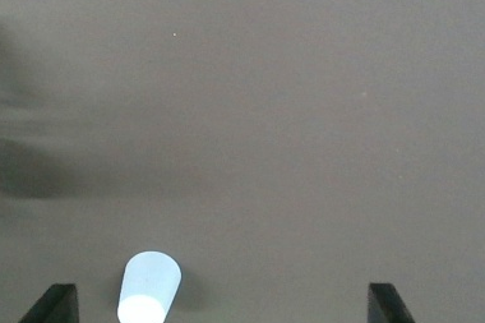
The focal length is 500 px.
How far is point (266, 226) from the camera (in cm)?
65.1
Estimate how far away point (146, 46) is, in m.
0.571
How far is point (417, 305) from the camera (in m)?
0.695
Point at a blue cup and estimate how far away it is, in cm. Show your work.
Location: (148, 291)
Opposite edges: (122, 284), (173, 301)
Size in the image = √((173 - 122)² + (301 - 284)²) = 54 px
Real size ≈ 6.7 cm
Depth = focal length × real size / size in the image = 500 × 6.7 / 54 = 62.0 cm
